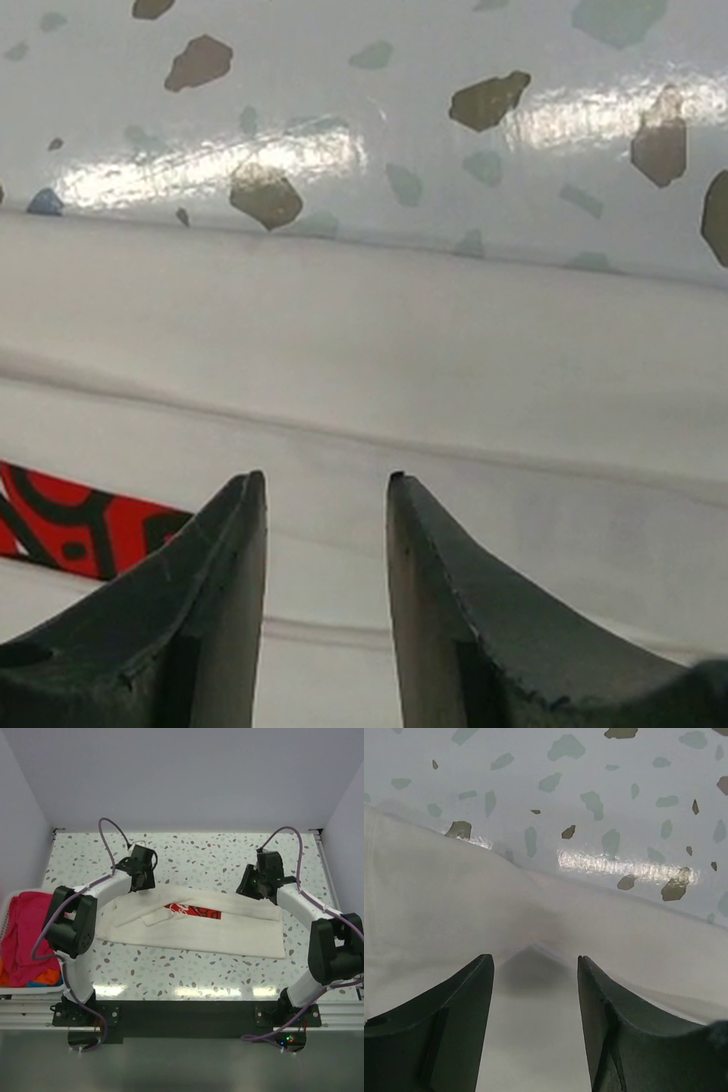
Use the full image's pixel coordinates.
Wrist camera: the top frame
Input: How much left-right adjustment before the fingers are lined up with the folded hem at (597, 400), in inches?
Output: 2.6 in to the right
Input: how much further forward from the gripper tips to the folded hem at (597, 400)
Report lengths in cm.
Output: around 4.9 cm
